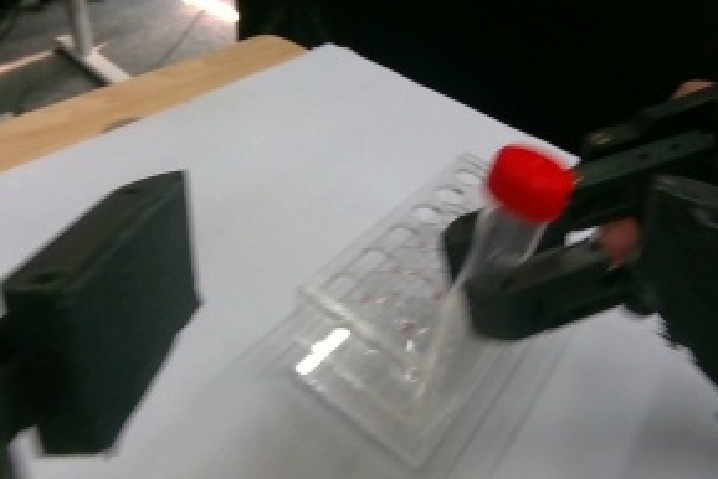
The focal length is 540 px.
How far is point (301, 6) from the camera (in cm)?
153.8
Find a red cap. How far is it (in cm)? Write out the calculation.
Location: (530, 184)
Edge pixels: (493, 166), (564, 202)
Size in the image = sqrt((564 - 493)^2 + (202 - 166)^2) = 80 px
True size ≈ 2.0 cm
Depth = focal length * true size / size in the image = 540 * 2.0 / 80 = 13.5 cm
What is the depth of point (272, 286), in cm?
33.4
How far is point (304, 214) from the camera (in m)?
0.389
